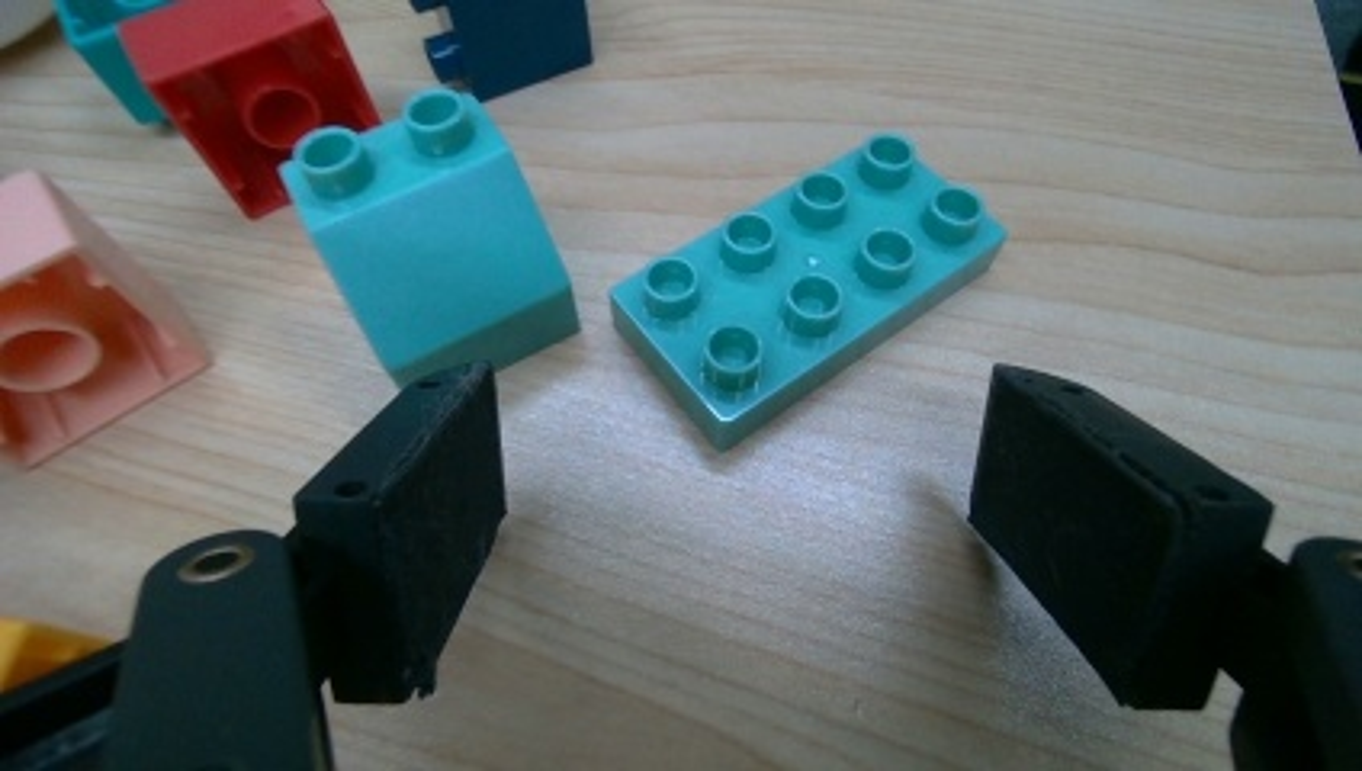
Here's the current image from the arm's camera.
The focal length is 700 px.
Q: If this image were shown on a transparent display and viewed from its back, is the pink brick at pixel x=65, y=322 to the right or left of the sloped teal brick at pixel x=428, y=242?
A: right
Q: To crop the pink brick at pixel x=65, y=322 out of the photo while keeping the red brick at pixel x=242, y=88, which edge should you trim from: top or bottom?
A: bottom
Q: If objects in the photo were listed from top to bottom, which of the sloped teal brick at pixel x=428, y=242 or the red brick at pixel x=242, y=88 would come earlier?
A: the red brick
